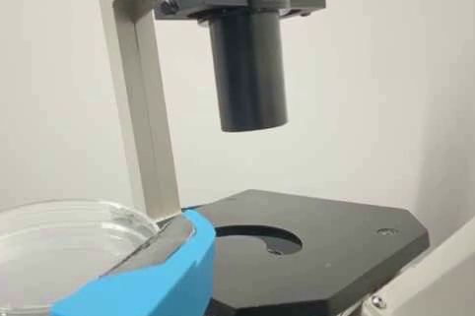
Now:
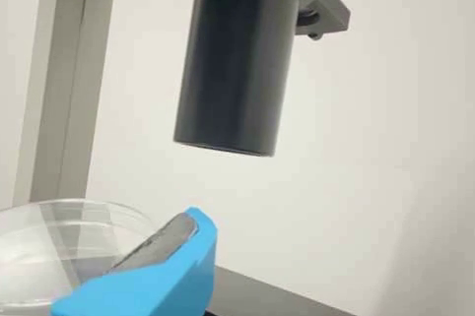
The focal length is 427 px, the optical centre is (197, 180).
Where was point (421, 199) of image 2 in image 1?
[427, 158]
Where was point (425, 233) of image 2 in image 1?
[437, 184]
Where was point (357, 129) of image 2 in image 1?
[366, 116]
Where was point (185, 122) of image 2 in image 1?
moved
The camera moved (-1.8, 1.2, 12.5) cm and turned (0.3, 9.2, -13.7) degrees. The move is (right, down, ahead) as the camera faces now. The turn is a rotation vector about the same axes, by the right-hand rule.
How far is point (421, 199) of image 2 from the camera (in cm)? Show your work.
In image 1: (427, 158)
Lens distortion: small
Without the rotation = (427, 158) rotated by (-0.3, -9.2, 13.7) degrees = (344, 205)
Shift in x = 344 - 421 = -77 px
Pixels from centre = 344 - 197 = 147 px
Depth = (focal length · move right - pixels from centre · move ahead) / shift = (427 · (-1.8) - 147 · 12.5) / (-77) = (-768.6 - 1837.5) / (-77) = -2606.1 / (-77) = 33.8 cm
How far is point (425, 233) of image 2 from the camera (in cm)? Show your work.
In image 1: (437, 184)
Lens distortion: small
Without the rotation = (437, 184) rotated by (-0.3, -9.2, 13.7) degrees = (347, 231)
Shift in x = 347 - 425 = -78 px
Pixels from centre = 347 - 197 = 150 px
Depth = (focal length · move right - pixels from centre · move ahead) / shift = (427 · (-1.8) - 150 · 12.5) / (-78) = (-768.6 - 1875) / (-78) = -2643.6 / (-78) = 33.9 cm
